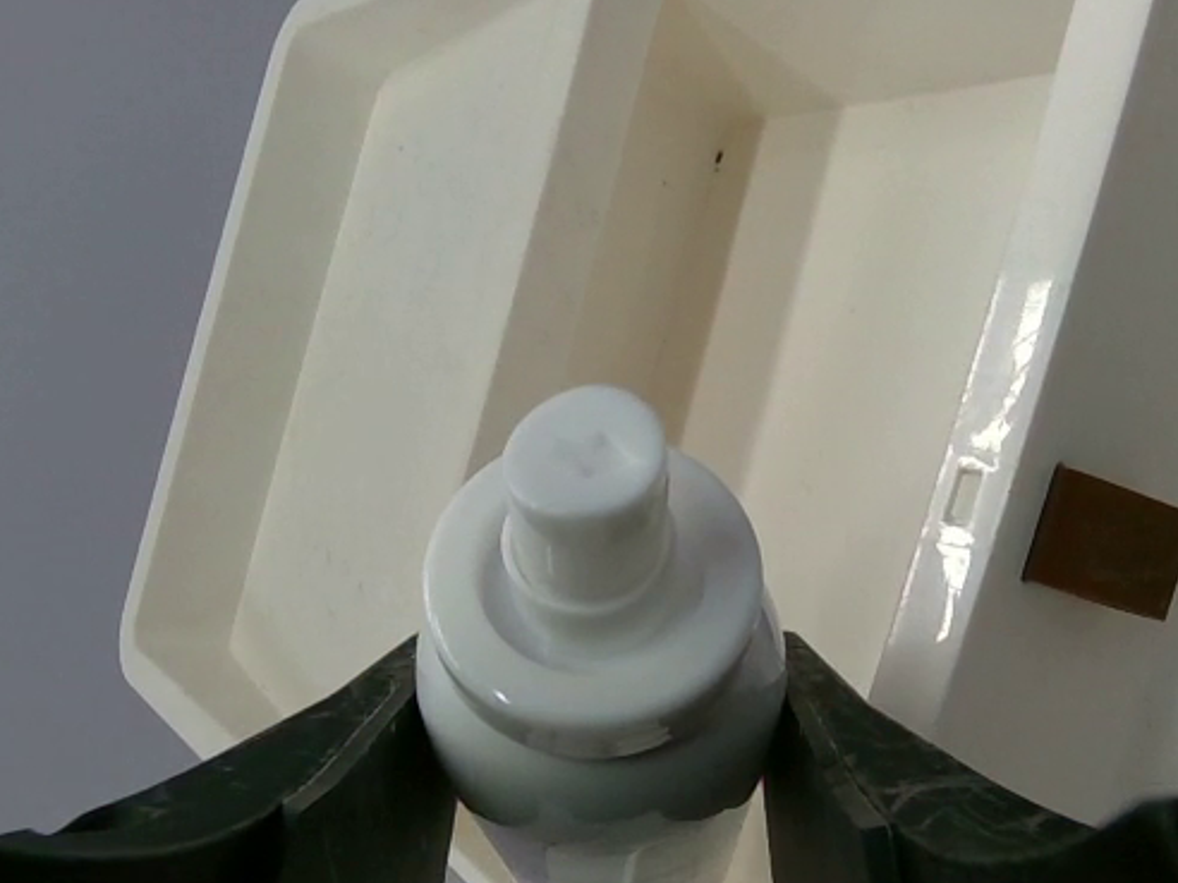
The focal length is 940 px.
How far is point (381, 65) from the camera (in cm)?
35.5
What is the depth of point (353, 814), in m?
0.090
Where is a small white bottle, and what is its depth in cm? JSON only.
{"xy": [599, 661], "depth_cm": 10.1}
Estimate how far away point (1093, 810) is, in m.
0.193
